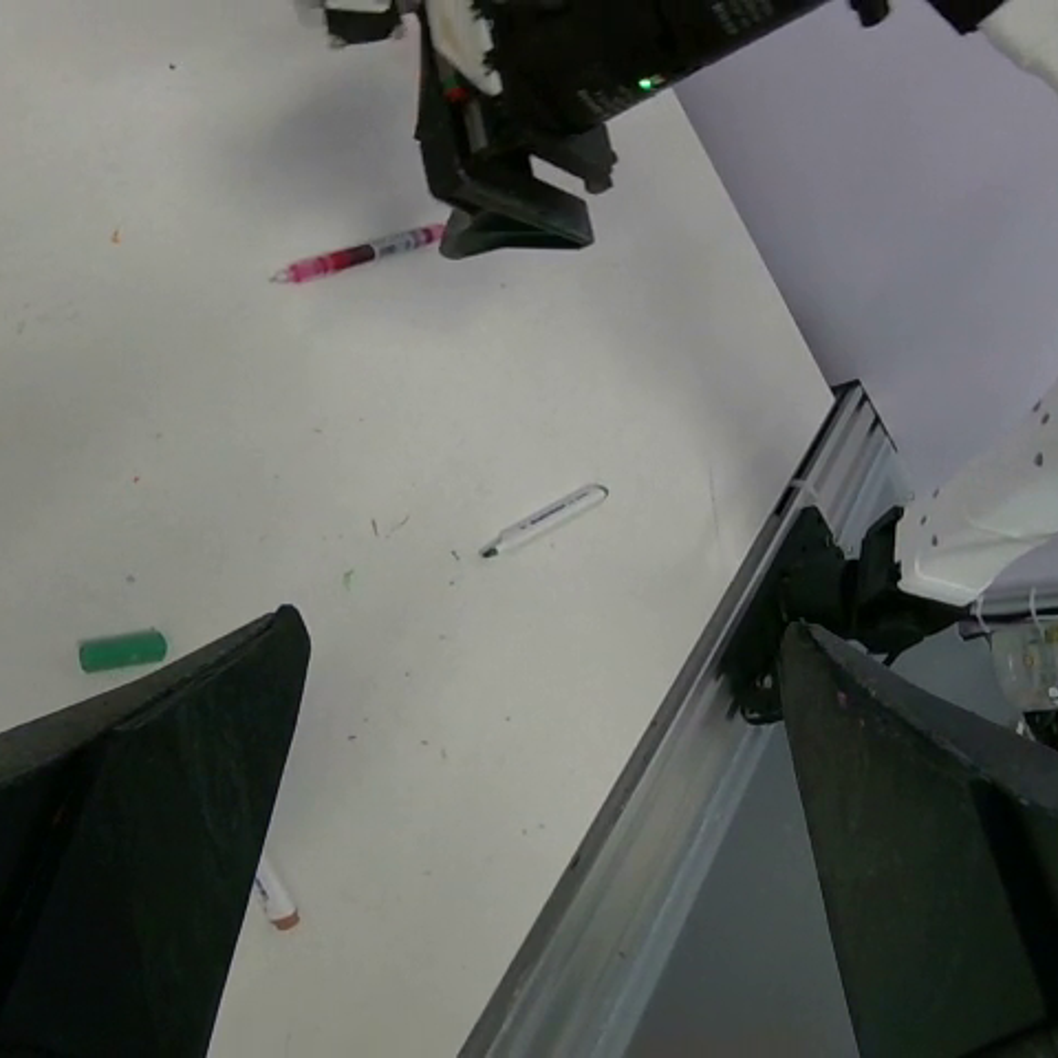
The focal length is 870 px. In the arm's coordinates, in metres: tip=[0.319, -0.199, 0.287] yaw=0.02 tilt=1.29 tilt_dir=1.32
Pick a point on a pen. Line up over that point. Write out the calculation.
Pen: pixel (567, 508)
Where the gripper would land: (91, 723)
Gap right in the picture ≈ 0.252 m
Gap up in the picture ≈ 0.152 m
Picture right, in the arm's axes = (cos(yaw), sin(yaw)) = (cos(0.02), sin(0.02)) = (1.000, 0.020)
Picture up, in the arm's axes = (-sin(yaw), cos(yaw)) = (-0.020, 1.000)
Move = gap right × picture right + gap up × picture up = 0.252 × (1.000, 0.020) + 0.152 × (-0.020, 1.000) = (0.249, 0.157) m
Target = tip + move = (0.319, -0.199) + (0.249, 0.157) = (0.568, -0.042) m
Distance to move = √(0.249² + 0.157²) = 0.294 m
Lined up before moving (within 0.02 m)? 0.294 ≥ 0.02, so no
